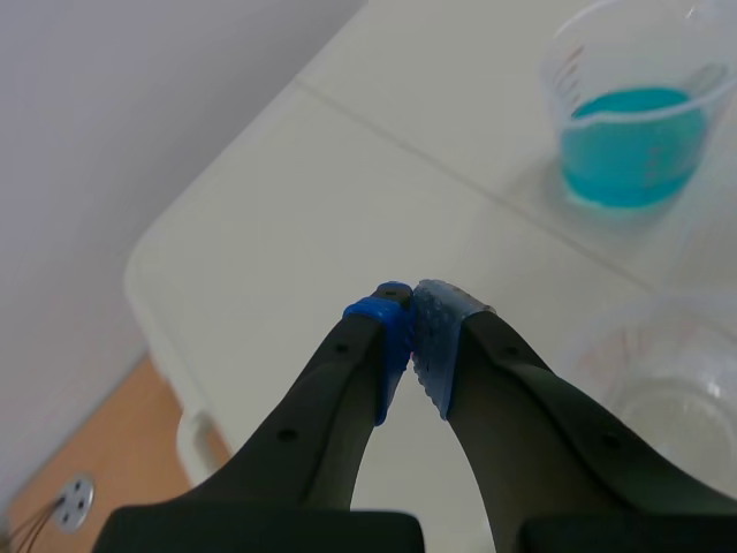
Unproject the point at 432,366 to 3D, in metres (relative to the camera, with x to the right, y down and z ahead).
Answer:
(0.016, 0.021, 0.118)

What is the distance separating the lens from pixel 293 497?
57 millimetres

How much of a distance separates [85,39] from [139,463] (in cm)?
54.2

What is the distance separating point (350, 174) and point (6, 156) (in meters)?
0.382

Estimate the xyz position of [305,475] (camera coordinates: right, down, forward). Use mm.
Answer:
(-9, 25, 60)

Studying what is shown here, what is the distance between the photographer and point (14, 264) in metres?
0.535

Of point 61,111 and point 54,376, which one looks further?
point 54,376

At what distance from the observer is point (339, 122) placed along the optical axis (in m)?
0.425

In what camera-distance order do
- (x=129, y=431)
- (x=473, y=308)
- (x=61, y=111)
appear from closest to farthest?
(x=473, y=308), (x=61, y=111), (x=129, y=431)

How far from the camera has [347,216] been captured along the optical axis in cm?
37.3

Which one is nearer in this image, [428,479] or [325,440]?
[325,440]

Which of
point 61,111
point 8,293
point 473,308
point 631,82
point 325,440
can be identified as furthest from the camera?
point 8,293

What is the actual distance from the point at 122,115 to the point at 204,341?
1.045 ft

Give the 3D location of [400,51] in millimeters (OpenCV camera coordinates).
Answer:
(27, -225, 432)

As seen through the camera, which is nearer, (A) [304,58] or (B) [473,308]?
(B) [473,308]

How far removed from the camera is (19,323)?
0.575m

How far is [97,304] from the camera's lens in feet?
2.057

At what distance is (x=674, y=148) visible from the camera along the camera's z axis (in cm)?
23.6

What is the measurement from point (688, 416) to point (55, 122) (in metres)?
0.615

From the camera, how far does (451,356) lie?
0.107m

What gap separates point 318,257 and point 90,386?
535mm

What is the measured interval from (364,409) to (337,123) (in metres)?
0.376

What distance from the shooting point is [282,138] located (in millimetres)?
451
